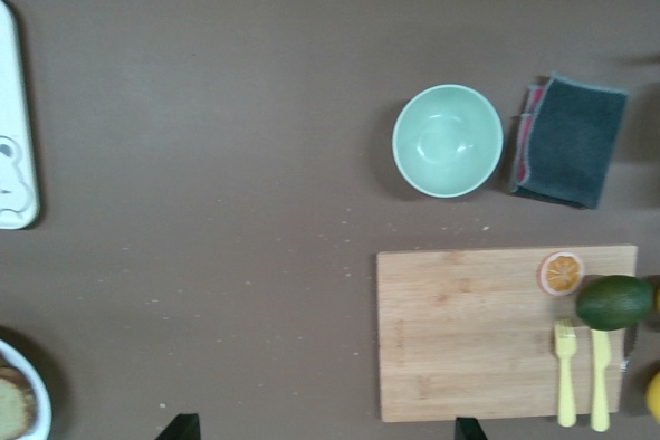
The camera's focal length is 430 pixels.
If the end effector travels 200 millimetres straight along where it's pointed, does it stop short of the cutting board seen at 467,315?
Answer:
Yes.
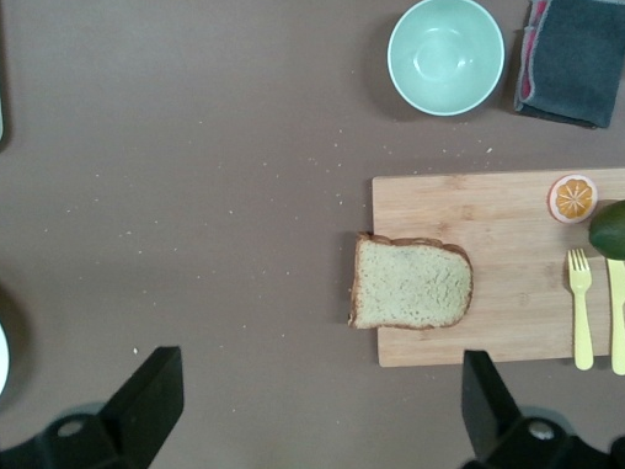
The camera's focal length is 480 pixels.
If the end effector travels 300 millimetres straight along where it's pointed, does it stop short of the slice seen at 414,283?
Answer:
Yes.
